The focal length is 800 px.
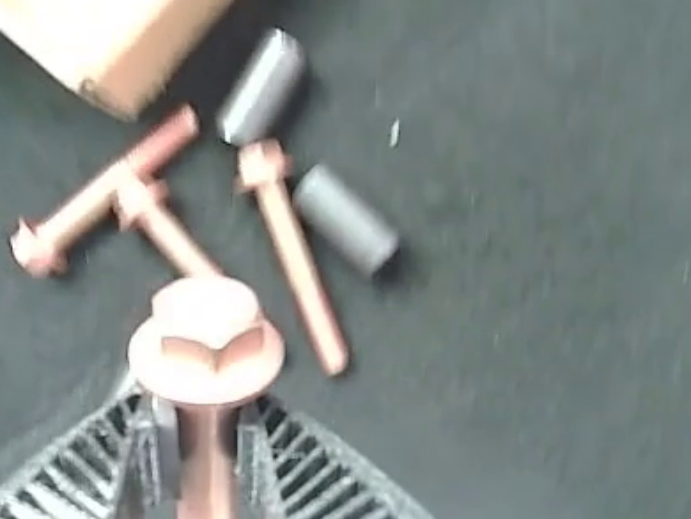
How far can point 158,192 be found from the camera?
257 millimetres

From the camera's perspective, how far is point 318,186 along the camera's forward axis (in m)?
0.247

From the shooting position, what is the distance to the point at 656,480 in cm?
24.8

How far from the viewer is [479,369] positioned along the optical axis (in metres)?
0.254

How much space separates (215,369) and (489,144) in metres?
0.171

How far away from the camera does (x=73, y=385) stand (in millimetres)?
264

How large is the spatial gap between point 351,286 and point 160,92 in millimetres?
90

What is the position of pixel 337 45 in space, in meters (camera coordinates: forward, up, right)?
(0.263, 0.069, -0.003)

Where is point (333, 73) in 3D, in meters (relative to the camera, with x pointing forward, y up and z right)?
(0.263, 0.060, -0.004)

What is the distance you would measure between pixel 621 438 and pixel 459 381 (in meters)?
0.051

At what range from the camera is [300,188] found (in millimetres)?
250

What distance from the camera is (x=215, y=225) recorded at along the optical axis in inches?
10.36

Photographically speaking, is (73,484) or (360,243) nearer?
(73,484)

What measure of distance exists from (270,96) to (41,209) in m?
0.089

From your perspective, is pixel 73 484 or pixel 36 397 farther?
pixel 36 397

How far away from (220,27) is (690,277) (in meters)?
0.167

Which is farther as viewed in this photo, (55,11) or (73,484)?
(55,11)

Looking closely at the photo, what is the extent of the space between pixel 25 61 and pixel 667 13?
206mm

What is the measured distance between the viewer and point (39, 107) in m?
0.269

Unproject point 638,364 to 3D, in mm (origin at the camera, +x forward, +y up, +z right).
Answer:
(251, -32, 89)

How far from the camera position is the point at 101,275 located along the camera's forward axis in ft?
0.870
